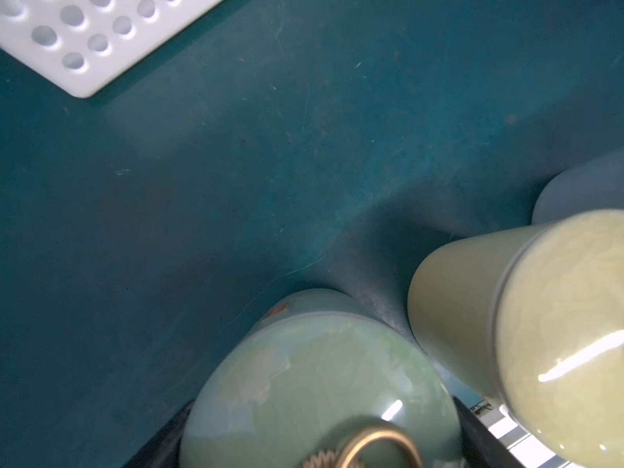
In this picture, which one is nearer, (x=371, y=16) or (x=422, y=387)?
(x=422, y=387)

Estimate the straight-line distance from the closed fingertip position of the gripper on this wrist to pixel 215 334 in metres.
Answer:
0.09

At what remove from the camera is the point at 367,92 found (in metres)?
0.17

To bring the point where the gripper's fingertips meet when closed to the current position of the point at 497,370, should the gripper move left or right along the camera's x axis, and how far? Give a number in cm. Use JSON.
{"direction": "right", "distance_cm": 5.7}

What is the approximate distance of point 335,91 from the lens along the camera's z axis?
0.17m

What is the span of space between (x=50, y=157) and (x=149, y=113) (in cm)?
5.9

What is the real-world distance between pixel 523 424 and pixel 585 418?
0.054ft

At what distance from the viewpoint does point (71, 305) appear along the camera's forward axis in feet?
0.52

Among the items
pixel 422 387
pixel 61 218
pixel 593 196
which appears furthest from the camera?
pixel 61 218

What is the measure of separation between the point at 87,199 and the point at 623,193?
27.8 cm

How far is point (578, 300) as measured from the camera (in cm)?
7.5

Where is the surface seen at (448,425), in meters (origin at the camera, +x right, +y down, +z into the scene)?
(0.036, 0.048, 0.064)

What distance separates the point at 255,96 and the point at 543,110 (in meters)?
0.19

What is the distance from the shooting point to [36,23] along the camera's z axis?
11.9cm

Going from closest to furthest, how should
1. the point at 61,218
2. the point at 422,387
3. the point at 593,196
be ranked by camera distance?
the point at 422,387 < the point at 593,196 < the point at 61,218

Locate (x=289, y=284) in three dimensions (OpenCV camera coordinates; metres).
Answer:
(-0.013, 0.030, 0.162)

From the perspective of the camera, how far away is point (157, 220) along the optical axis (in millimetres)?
163

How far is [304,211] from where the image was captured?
0.17 metres

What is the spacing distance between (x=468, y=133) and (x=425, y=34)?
6.7 centimetres

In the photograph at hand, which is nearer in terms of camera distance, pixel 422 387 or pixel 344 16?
pixel 422 387

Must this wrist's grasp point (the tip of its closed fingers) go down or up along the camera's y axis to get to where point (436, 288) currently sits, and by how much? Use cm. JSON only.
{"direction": "up", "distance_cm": 3.0}

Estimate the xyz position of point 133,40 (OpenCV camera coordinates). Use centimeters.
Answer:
(-9.1, -9.3, 14.9)

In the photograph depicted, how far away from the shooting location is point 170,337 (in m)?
0.16

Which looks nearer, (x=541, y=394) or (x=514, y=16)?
(x=541, y=394)

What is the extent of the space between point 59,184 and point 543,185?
0.30m

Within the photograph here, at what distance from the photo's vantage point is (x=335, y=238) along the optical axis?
0.540 feet

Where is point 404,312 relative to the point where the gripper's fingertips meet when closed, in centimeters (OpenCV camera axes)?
(5.3, -0.9, 7.1)
